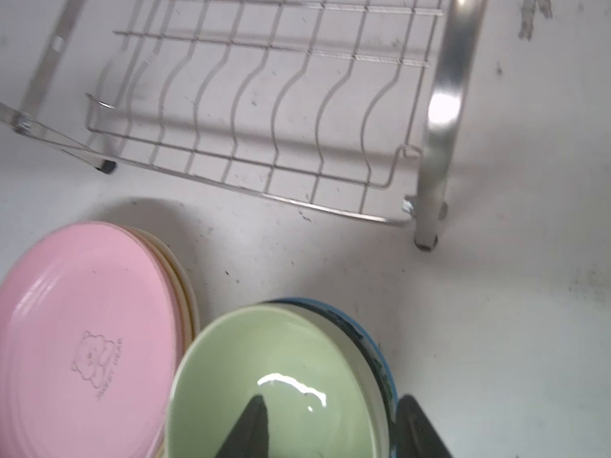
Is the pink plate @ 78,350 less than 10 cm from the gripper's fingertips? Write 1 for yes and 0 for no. 0
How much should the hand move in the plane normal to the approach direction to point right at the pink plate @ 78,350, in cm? Left by 20.2 cm, down by 12.4 cm
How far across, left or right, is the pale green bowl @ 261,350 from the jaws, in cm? Left by 3.8 cm
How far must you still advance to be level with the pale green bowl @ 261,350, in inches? ~3.1 in
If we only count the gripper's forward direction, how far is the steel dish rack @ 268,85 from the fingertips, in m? ~0.259 m
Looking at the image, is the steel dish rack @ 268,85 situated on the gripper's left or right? Left
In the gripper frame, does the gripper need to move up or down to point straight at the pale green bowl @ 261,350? Down
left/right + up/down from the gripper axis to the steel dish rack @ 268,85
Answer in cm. Left by 5.3 cm, up by 5.2 cm
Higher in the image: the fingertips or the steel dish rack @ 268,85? The steel dish rack @ 268,85
